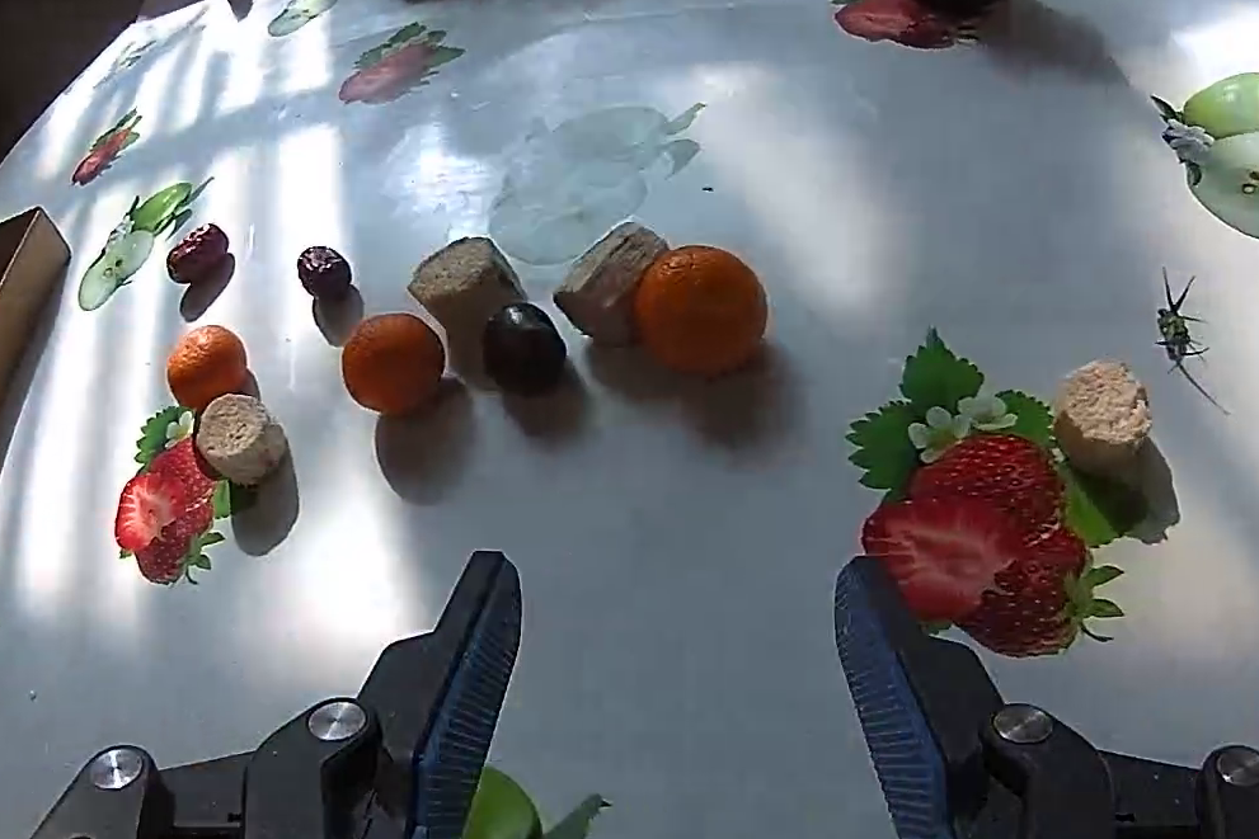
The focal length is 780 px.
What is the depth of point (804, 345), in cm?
22.4
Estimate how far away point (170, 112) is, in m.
0.44
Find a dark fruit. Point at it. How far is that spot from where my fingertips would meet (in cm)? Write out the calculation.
Where the fingertips would meet: at (679, 583), depth ≈ 12.9 cm
Dark fruit: at (518, 343), depth ≈ 22.2 cm
Ahead = object depth − fingertip depth = 22.2 − 12.9 = 9.3 cm
Right of the fingertips ≈ -4.6 cm
Down from the fingertips ≈ -4.4 cm
Distance = √(ahead² + right² + down²) = √(9.3² + (-4.6)² + (-4.4)²) = 11.3 cm
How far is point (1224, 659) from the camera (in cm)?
14.4
